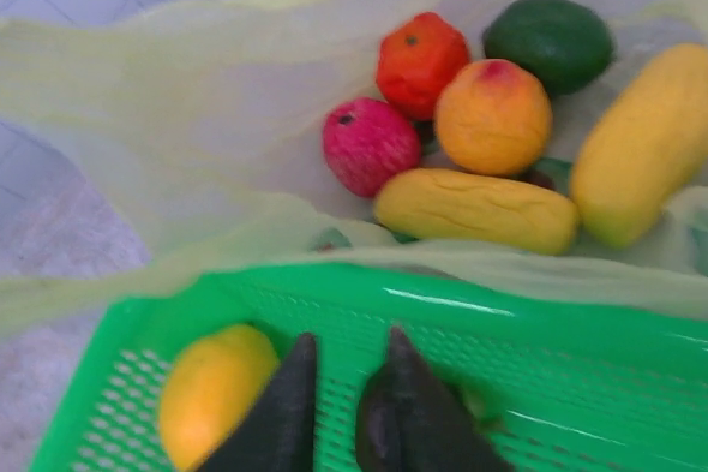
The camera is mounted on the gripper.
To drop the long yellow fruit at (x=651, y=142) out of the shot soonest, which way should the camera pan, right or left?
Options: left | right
left
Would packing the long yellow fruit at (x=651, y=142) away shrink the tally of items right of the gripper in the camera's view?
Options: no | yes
yes
